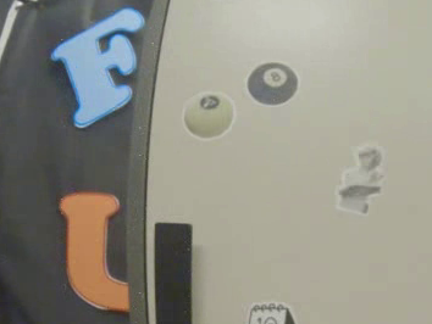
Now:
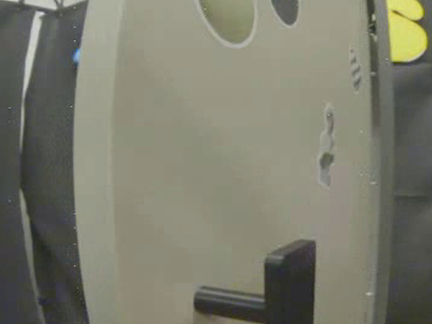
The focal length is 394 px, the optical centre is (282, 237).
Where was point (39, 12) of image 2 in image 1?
[17, 1]
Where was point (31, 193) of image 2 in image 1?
out of view
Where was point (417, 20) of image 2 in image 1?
out of view
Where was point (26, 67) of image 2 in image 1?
out of view
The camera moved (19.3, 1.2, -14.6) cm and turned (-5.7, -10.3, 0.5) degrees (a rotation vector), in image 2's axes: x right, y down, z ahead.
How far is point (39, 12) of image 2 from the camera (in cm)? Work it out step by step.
Same point in image 1: (17, 1)
Lens distortion: too large to triangulate
Depth by eye ≈ 96.5 cm
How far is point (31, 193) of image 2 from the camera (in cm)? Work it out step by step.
Same point in image 1: out of view, so can't triangulate
Depth by eye ≈ 107.7 cm
